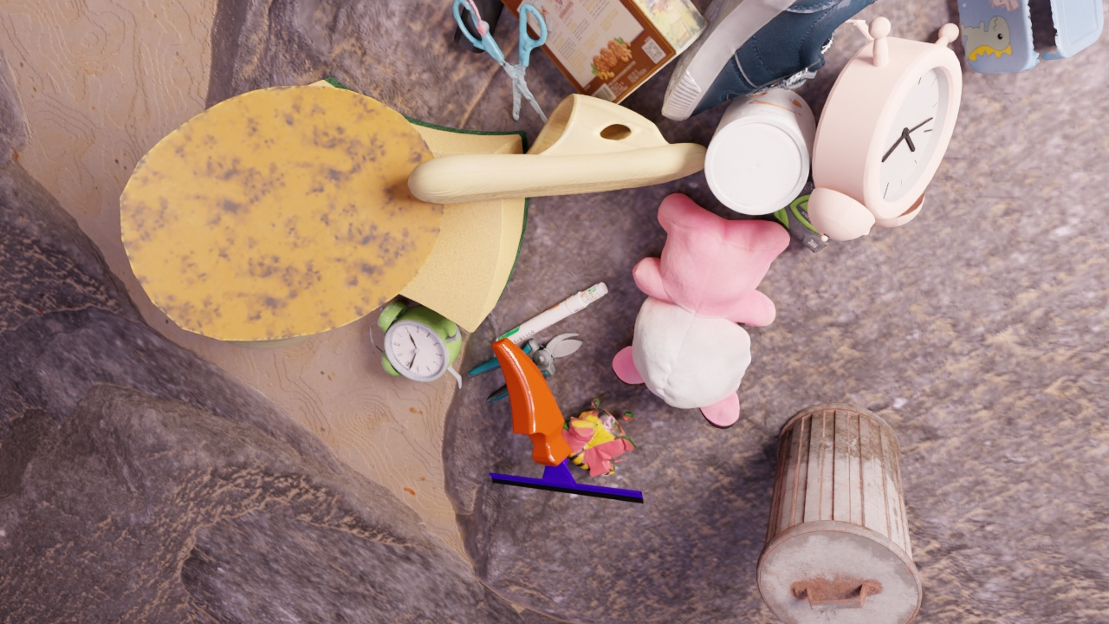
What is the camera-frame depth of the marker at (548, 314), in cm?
84.9
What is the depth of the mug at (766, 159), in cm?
65.7
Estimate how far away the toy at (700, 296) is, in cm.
75.7
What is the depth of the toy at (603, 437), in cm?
89.2
